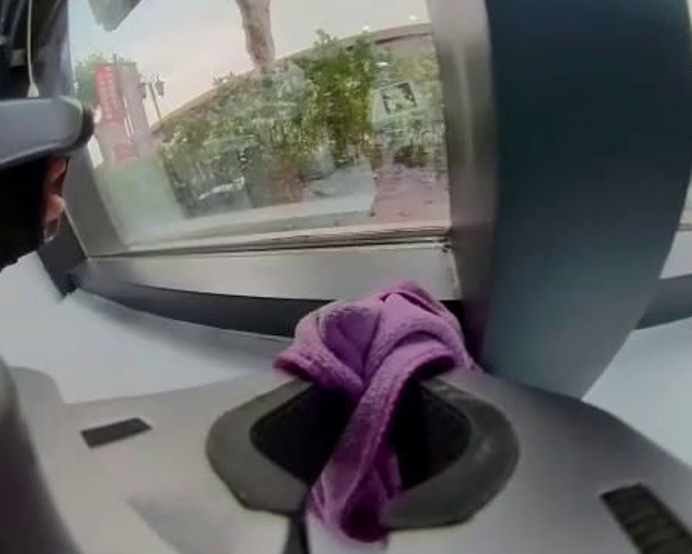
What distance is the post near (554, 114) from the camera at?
1.2 inches
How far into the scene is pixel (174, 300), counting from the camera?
8.8 inches
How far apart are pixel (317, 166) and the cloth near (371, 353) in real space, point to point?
7.8 inches
